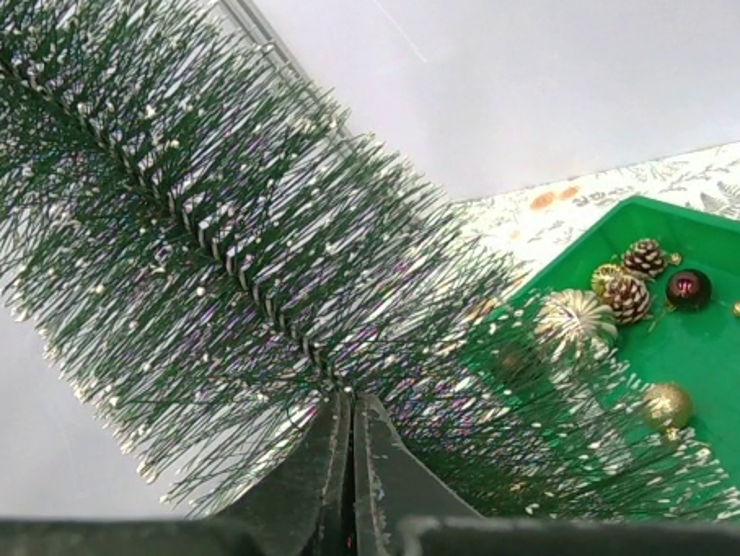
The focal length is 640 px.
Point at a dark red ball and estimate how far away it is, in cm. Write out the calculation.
Location: (688, 287)
Edge pixels: (689, 269), (689, 310)
Span in the image = 310 − 269 = 41 px
Actual span ≈ 3.5 cm
Distance from the camera = focal length × actual span ÷ span in the image = 640 × 3.5 ÷ 41 = 54.6 cm
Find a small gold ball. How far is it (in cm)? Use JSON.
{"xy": [667, 401], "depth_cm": 48.1}
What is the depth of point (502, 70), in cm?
79.4
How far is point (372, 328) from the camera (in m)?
0.156
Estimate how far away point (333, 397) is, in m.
0.144
